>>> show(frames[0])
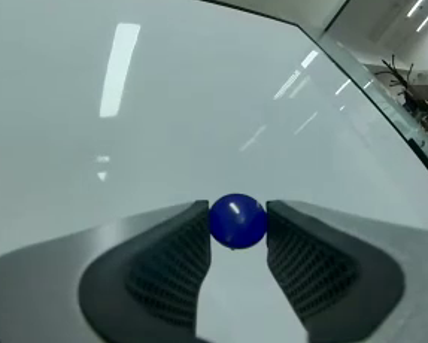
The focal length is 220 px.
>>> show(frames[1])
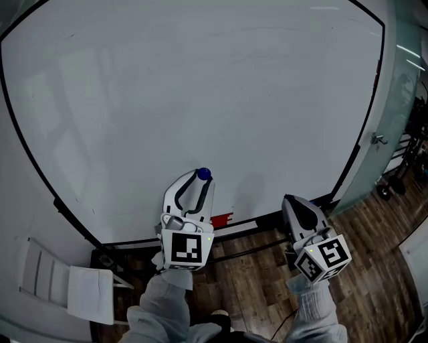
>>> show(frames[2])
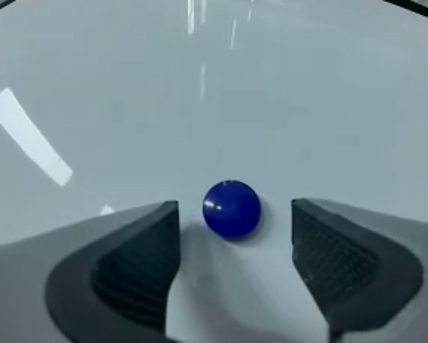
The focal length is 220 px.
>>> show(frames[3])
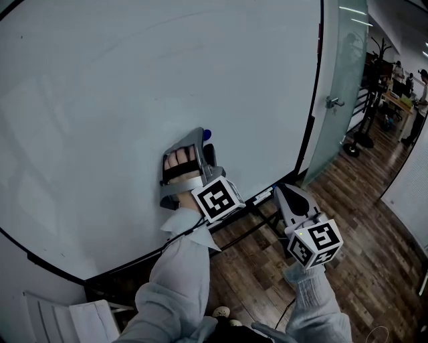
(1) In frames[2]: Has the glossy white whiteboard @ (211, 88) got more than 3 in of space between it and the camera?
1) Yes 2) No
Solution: 1
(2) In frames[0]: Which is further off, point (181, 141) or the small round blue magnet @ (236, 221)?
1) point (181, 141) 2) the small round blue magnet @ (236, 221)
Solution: 1
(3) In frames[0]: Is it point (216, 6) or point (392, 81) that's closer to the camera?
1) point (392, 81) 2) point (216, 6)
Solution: 2
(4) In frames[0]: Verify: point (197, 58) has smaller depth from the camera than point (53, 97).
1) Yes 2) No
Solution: 2
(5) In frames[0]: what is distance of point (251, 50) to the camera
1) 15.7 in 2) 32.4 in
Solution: 1
